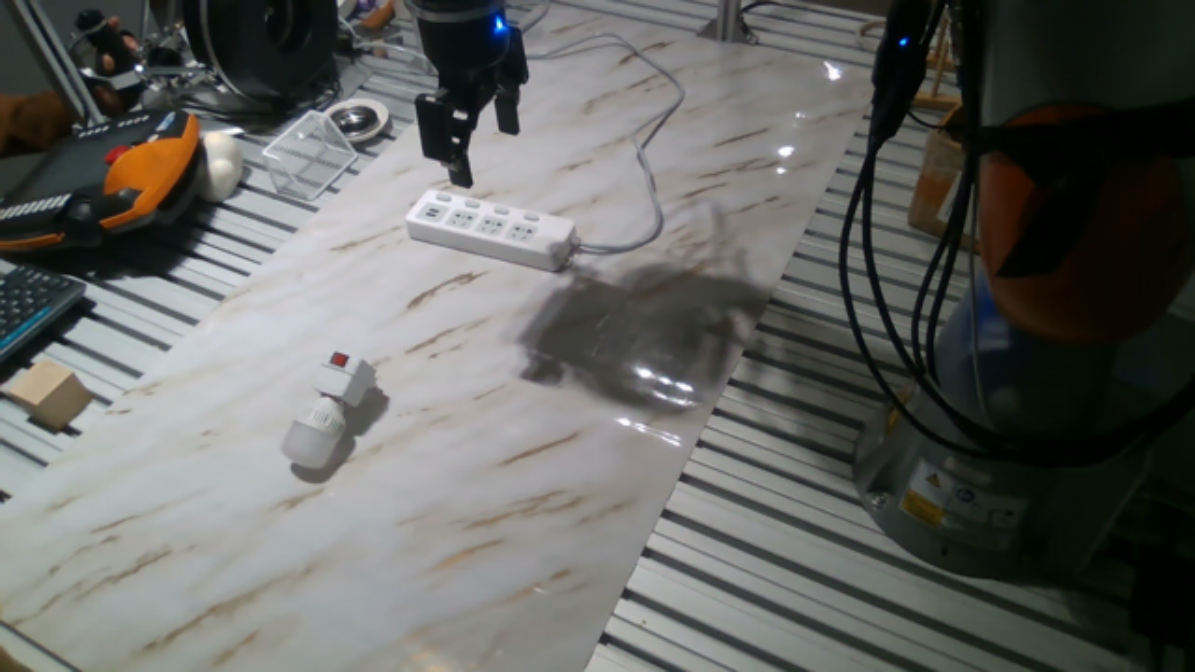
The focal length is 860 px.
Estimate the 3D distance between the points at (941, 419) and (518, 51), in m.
0.50
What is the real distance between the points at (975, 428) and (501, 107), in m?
0.52
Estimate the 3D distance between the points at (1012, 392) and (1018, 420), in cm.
2.1
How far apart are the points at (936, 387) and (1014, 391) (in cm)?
5.8
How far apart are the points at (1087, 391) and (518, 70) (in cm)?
56.6
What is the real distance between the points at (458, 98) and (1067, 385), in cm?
54.5
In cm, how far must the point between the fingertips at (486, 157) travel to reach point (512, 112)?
5.1
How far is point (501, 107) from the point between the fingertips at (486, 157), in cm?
5.3
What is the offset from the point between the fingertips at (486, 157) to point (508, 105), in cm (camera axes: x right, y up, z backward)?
2.2, 5.1, 0.2
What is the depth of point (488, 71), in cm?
77.7
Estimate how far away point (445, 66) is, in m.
0.73
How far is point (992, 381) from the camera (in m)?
0.66
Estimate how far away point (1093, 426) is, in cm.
65.3
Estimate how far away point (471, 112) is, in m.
0.77
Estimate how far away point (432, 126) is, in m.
0.74
